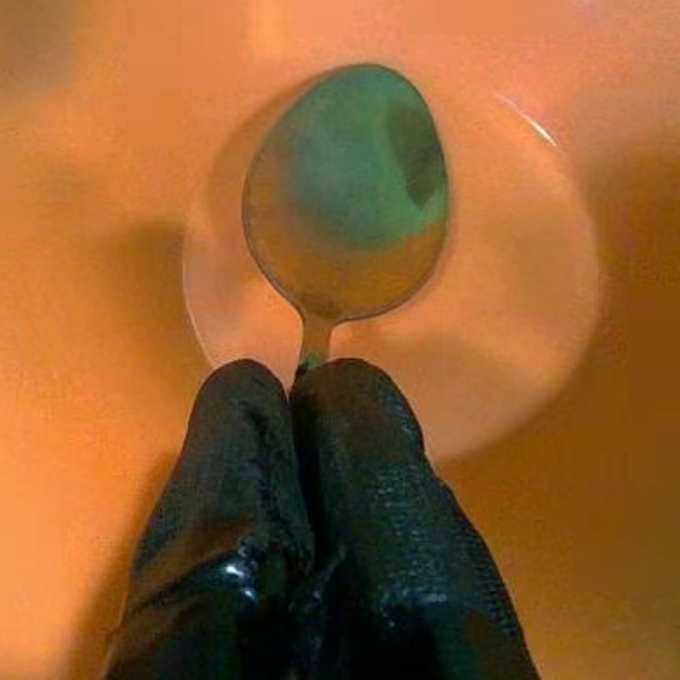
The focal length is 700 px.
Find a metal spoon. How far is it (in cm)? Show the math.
Pixel: (352, 193)
Opposite edges: (299, 90), (397, 307)
Size in pixels = sqrt((397 - 299)^2 + (307 - 90)^2) = 238 px
Physical size ≈ 4.7 cm
Depth = focal length * physical size / size in pixels = 700 * 4.7 / 238 = 13.8 cm
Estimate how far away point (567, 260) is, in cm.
15.6
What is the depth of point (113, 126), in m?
0.131
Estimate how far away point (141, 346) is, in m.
0.130
